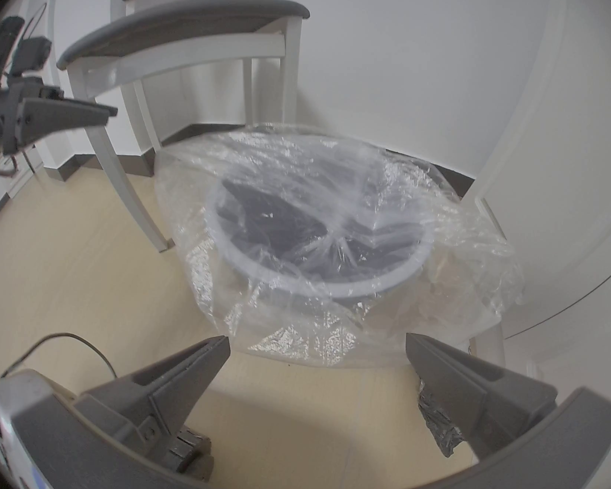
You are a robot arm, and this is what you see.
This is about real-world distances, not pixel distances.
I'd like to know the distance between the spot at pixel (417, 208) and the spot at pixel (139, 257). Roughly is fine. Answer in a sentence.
The vector from the spot at pixel (417, 208) to the spot at pixel (139, 257) has a length of 57 centimetres.
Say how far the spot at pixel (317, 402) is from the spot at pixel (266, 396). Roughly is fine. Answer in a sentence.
distance from the spot at pixel (317, 402) to the spot at pixel (266, 396) is roughly 8 centimetres
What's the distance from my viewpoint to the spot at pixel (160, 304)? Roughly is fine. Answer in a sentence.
Along the camera's viewing axis, the spot at pixel (160, 304) is 33 centimetres out.
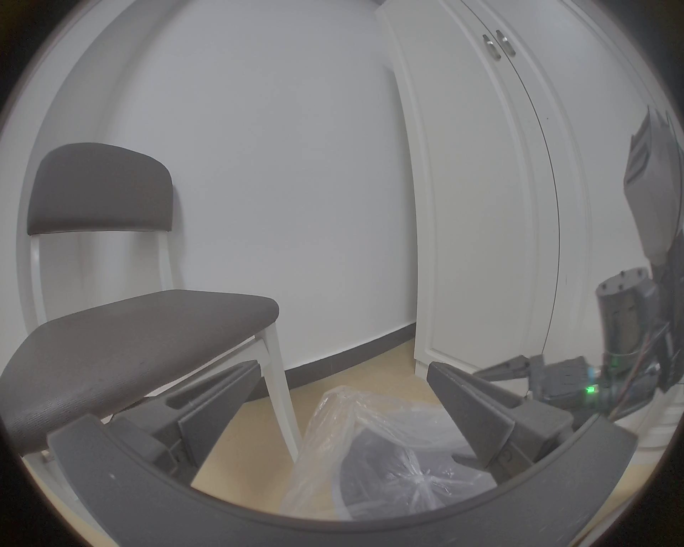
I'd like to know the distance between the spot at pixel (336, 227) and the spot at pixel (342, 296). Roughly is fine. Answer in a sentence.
The vector from the spot at pixel (336, 227) to the spot at pixel (342, 296) has a length of 26 centimetres.
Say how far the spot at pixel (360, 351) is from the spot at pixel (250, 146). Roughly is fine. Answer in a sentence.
distance from the spot at pixel (360, 351) to the spot at pixel (250, 146) is roughly 86 centimetres
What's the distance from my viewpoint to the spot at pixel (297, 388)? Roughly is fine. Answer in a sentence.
Along the camera's viewing axis, the spot at pixel (297, 388) is 61 centimetres out.
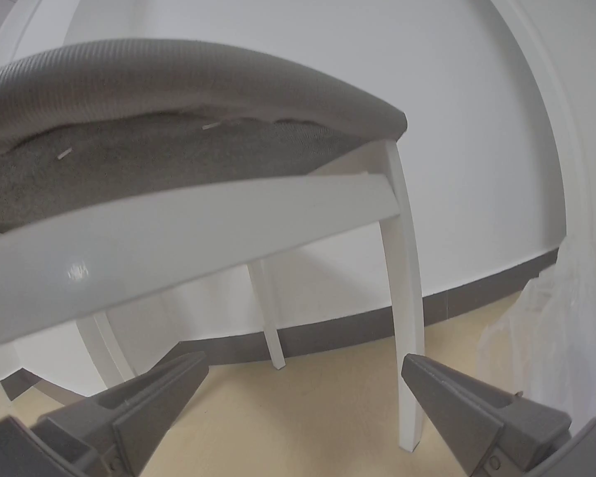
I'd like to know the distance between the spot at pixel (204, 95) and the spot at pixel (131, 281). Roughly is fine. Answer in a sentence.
The vector from the spot at pixel (204, 95) to the spot at pixel (131, 281) has a length of 8 centimetres.
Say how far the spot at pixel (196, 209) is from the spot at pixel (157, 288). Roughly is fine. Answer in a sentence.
distance from the spot at pixel (196, 209) to the spot at pixel (157, 288) is roughly 4 centimetres
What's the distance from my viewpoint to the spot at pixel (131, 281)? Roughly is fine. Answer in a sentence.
Along the camera's viewing axis, the spot at pixel (131, 281) is 7 centimetres out.
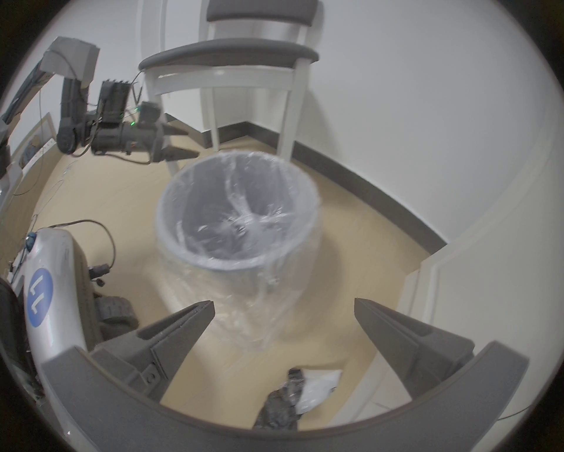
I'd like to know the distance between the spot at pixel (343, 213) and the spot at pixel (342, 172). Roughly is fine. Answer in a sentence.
The vector from the spot at pixel (343, 213) to the spot at pixel (342, 172) has a length of 19 centimetres.
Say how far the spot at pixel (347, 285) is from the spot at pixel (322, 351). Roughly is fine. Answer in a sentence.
distance from the spot at pixel (347, 285) to the spot at pixel (322, 351) is roughly 19 centimetres
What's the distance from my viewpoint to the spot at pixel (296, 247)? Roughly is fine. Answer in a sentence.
Along the camera's viewing axis, the spot at pixel (296, 247) is 16 centimetres out.
